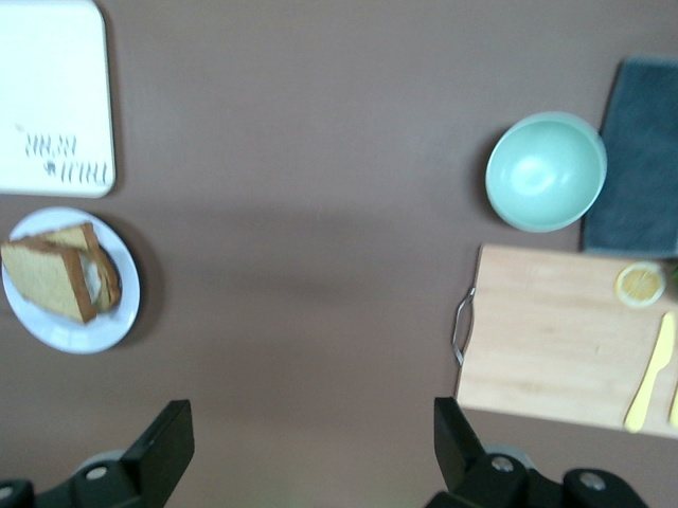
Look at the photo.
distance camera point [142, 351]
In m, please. approx. 0.649 metres
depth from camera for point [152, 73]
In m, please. approx. 0.560 metres
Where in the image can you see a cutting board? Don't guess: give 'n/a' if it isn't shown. [556, 339]
